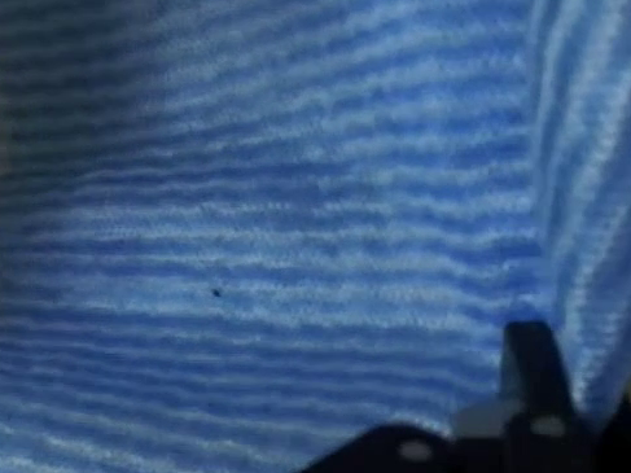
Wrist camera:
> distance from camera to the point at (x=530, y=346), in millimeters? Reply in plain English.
It's roughly 153 millimetres from the lens.
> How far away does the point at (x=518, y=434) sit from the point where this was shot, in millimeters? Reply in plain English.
The point at (x=518, y=434) sits about 123 millimetres away.
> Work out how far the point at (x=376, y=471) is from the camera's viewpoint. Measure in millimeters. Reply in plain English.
It's roughly 113 millimetres from the lens.
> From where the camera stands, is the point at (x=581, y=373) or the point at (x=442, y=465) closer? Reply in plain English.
It looks like the point at (x=442, y=465) is nearer.
